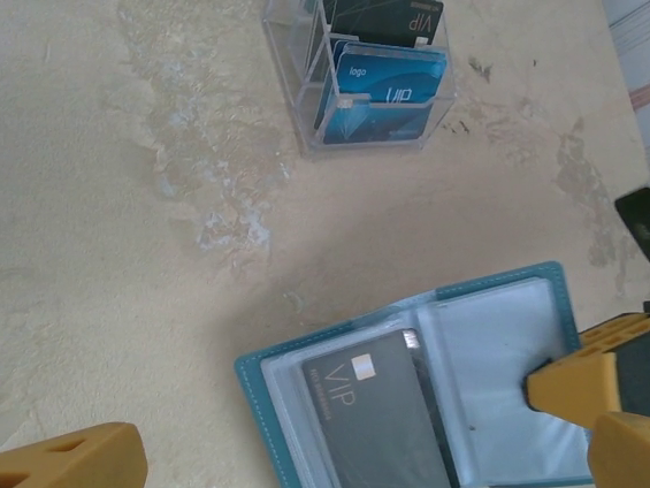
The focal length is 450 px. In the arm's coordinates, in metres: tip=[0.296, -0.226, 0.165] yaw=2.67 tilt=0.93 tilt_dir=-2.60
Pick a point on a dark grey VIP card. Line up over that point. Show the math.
Dark grey VIP card: at (371, 390)
Where the gripper would land: (178, 418)
Error right in the picture ≈ 0.067 m
Error up in the picture ≈ 0.014 m
Picture right, in the arm's axes = (cos(yaw), sin(yaw)) = (cos(2.67), sin(2.67)) = (-0.891, 0.454)
Picture up, in the arm's axes = (-sin(yaw), cos(yaw)) = (-0.454, -0.891)
Move = error right · picture right + error up · picture up = 0.067 · (-0.891, 0.454) + 0.014 · (-0.454, -0.891) = (-0.066, 0.018) m
Target = tip + move = (0.296, -0.226) + (-0.066, 0.018) = (0.230, -0.208) m
Length of the move = √((-0.066)² + 0.018²) = 0.068 m
Lined up to begin with (within 0.02 m)? 0.068 ≥ 0.02, so no
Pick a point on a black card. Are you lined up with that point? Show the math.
Black card: at (379, 22)
Where the gripper would land: (178, 418)
Error right in the picture ≈ 0.073 m
Error up in the picture ≈ 0.226 m
Picture right, in the arm's axes = (cos(yaw), sin(yaw)) = (cos(2.67), sin(2.67)) = (-0.891, 0.454)
Picture up, in the arm's axes = (-sin(yaw), cos(yaw)) = (-0.454, -0.891)
Move = error right · picture right + error up · picture up = 0.073 · (-0.891, 0.454) + 0.226 · (-0.454, -0.891) = (-0.168, -0.168) m
Target = tip + move = (0.296, -0.226) + (-0.168, -0.168) = (0.128, -0.394) m
Length of the move = √((-0.168)² + (-0.168)²) = 0.238 m
Lined up (within 0.02 m)? 0.238 ≥ 0.02, so no
